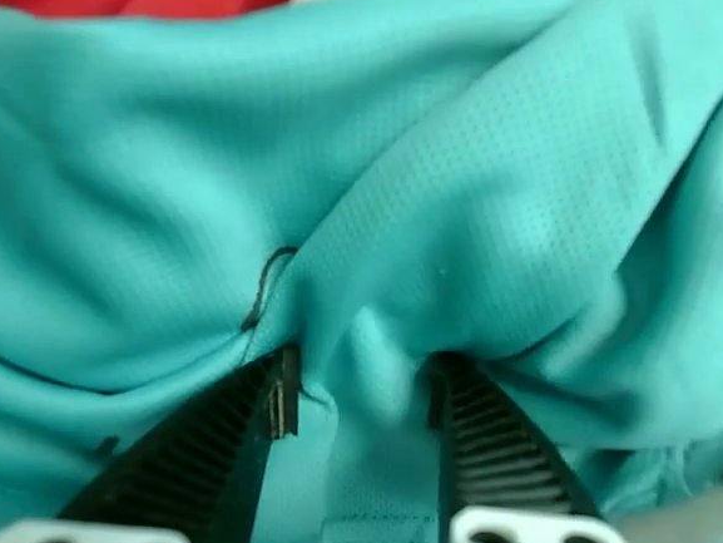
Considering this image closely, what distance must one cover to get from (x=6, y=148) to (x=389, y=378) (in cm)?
8.9

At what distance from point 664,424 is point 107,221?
119mm

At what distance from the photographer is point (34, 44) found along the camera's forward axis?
0.10 meters

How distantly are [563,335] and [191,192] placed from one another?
8.1 centimetres

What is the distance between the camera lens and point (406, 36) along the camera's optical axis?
3.94 inches

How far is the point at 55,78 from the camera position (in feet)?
0.32

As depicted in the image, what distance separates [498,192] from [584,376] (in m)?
0.05

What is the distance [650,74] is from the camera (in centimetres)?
10.1

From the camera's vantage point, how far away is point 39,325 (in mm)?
117

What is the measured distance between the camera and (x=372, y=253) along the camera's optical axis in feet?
0.36

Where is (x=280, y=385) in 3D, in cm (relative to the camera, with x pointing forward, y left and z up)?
(11.7, 1.7, -2.4)

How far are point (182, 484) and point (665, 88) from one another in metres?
0.10

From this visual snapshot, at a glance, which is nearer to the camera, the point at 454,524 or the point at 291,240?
the point at 454,524

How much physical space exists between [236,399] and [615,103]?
8.7 cm

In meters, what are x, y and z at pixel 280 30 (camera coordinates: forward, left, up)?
(0.099, 0.014, 0.042)

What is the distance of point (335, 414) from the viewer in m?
0.13

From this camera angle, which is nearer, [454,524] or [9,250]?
[454,524]

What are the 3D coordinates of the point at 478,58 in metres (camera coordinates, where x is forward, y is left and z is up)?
(0.105, -0.021, 0.039)

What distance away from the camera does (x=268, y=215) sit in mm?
117

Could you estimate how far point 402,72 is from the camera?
0.10m

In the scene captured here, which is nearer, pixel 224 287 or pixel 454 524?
pixel 454 524
